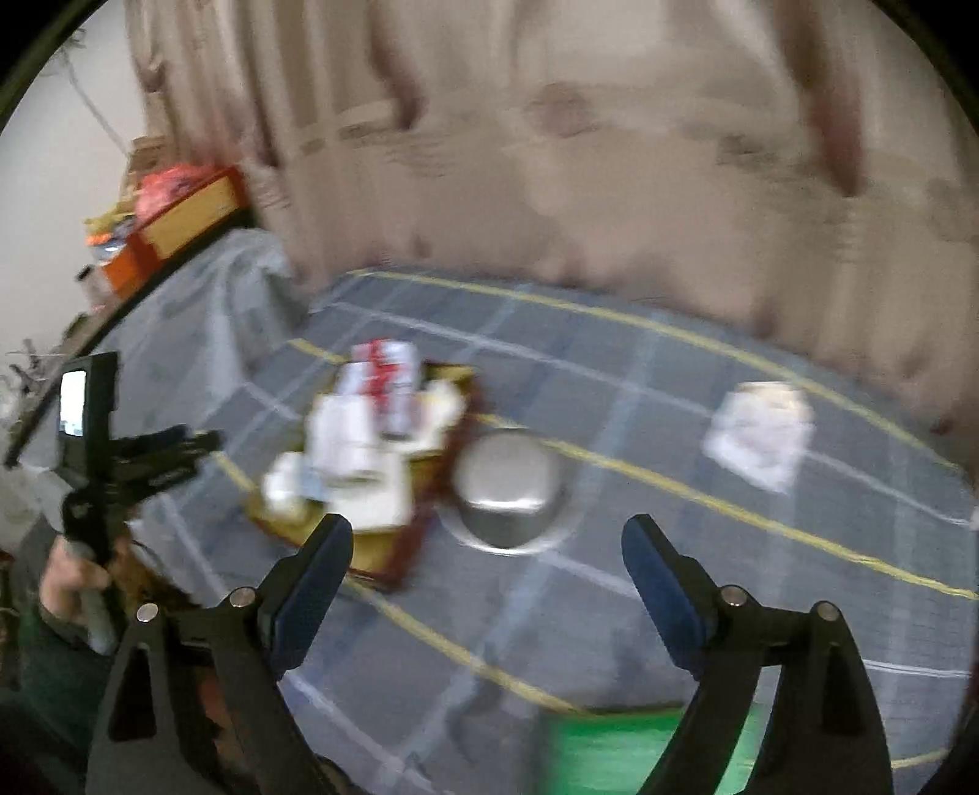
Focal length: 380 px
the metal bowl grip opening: 9.6 cm
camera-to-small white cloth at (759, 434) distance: 31.9 cm
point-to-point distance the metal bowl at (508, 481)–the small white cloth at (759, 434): 26.9 cm
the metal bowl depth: 30.7 cm
